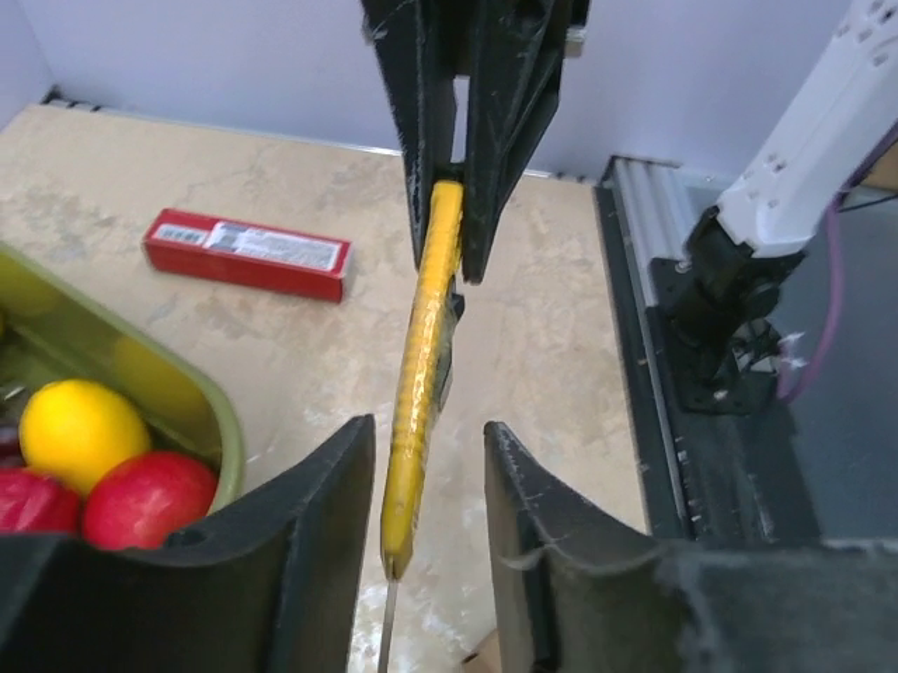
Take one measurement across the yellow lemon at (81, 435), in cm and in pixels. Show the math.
True size ≈ 6.8 cm
Edges: (45, 385), (107, 472)
Size in the image = √((107 − 45)² + (472 − 385)²) = 107 px
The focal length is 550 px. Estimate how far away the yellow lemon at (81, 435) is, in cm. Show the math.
Depth = focal length × true size / size in the image = 550 × 6.8 / 107 = 35.0 cm
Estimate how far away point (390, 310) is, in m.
0.544
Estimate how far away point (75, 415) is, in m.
0.334
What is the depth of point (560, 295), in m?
0.590
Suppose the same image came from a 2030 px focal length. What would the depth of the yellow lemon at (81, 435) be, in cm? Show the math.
Depth = focal length × true size / size in the image = 2030 × 6.8 / 107 = 129.0 cm
